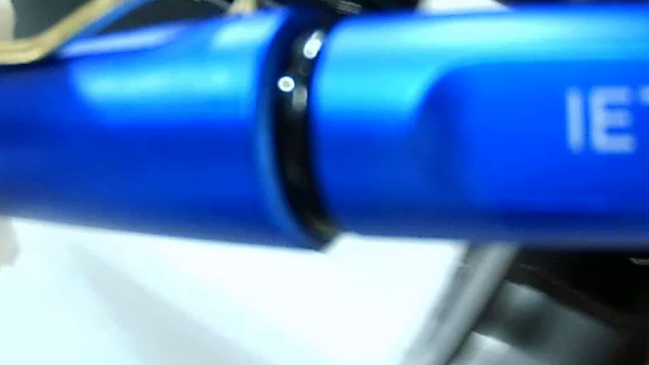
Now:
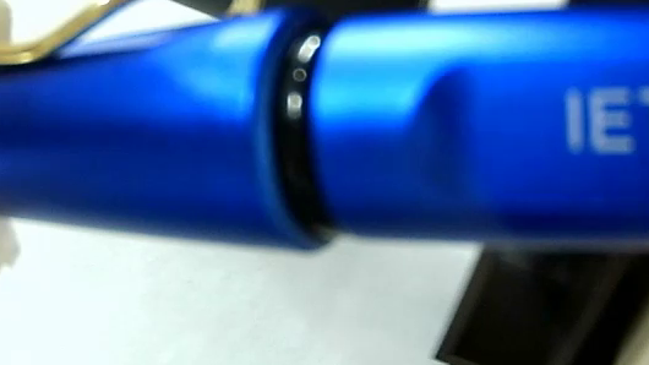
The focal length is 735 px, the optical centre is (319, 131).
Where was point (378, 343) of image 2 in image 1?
out of view
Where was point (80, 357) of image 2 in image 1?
out of view
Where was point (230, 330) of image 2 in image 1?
out of view
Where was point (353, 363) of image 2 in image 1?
out of view
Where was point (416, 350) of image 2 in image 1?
out of view
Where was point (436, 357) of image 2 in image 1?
out of view
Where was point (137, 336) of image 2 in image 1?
out of view
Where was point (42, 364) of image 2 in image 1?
out of view
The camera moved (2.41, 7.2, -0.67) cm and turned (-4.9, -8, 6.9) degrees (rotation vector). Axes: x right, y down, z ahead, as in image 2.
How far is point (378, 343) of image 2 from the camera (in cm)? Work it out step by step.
Match in image 1: out of view, so can't triangulate
Depth ≈ 53.5 cm
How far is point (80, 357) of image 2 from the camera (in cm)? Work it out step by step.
Match in image 1: out of view, so can't triangulate
Depth ≈ 48.5 cm
